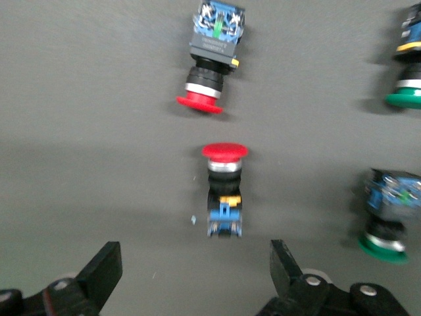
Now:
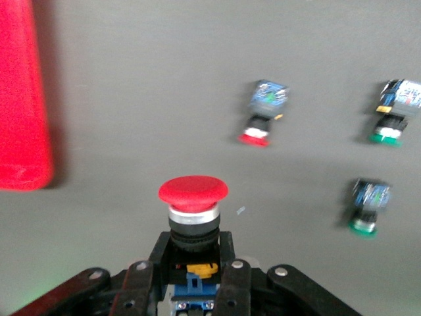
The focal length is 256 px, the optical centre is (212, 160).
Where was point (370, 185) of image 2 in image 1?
[390, 180]
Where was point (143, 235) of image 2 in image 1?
[53, 258]
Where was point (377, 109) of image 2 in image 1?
[398, 51]
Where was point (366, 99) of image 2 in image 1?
[378, 37]
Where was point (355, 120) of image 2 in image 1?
[362, 73]
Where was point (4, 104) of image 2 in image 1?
out of view
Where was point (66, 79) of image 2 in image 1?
out of view
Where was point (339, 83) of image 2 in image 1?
[334, 12]
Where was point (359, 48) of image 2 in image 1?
out of view
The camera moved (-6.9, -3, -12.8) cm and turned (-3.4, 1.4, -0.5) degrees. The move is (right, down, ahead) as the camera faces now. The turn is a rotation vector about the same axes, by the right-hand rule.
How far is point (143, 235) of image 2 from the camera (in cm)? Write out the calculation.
Same point in image 1: (53, 258)
Lens distortion: small
With the camera's turn undone = (53, 258) rotated by (3.4, -1.4, 0.5) degrees = (47, 241)
Disparity in x = 47 - 143 = -96 px
Pixels from centre = 47 - 212 = -165 px
Depth = (focal length × move right - pixels from centre × move ahead) / disparity = (256 × (-6.9) - (-165) × (-12.8)) / (-96) = (-1766.4 - 2112) / (-96) = -3878.4 / (-96) = 40.4 cm
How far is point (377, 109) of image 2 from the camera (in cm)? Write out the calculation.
Same point in image 1: (398, 51)
Lens distortion: small
With the camera's turn undone = (398, 51) rotated by (3.4, -1.4, 0.5) degrees = (394, 36)
Disparity in y = 36 - 109 = -73 px
Pixels from centre = 36 - 160 = -124 px
Depth = (focal length × move down - pixels from centre × move ahead) / disparity = (256 × (-3) - (-124) × (-12.8)) / (-73) = (-768 - 1587.2) / (-73) = -2355.2 / (-73) = 32.3 cm
